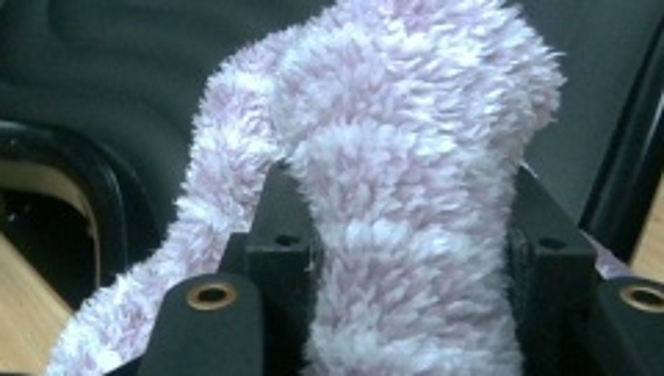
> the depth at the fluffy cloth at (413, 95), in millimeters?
90mm
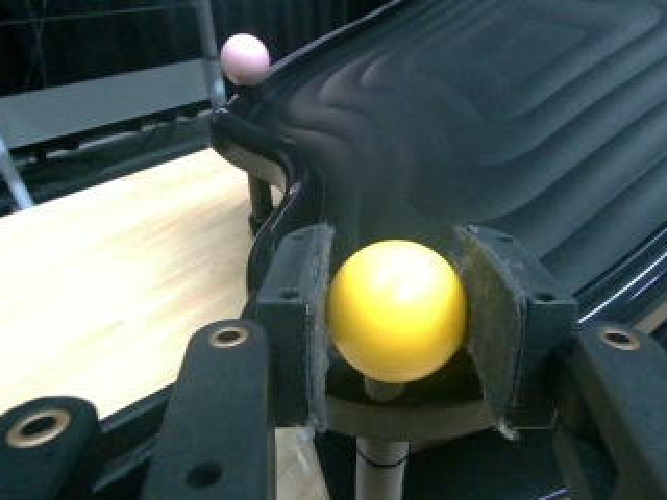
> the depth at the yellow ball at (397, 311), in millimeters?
84mm
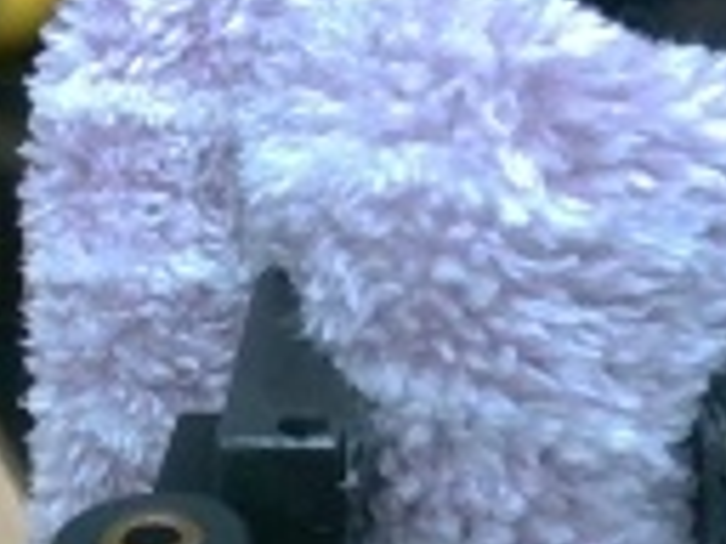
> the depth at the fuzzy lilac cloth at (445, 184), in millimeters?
88mm
